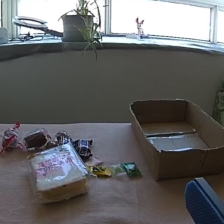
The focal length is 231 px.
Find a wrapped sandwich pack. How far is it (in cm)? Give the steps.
Pixel: (58, 176)
Endpoints: (30, 183), (84, 165)
Size in pixels = sqrt((84 - 30)**2 + (183 - 165)**2) = 57 px
Real size ~ 9.1 cm
Depth = focal length * real size / size in pixels = 231 * 9.1 / 57 = 36.9 cm
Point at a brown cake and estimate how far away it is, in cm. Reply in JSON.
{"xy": [37, 139], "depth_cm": 48.0}
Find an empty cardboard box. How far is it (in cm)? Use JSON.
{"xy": [181, 138], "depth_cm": 51.5}
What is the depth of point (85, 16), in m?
0.812
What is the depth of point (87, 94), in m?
0.985
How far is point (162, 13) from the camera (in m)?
1.587
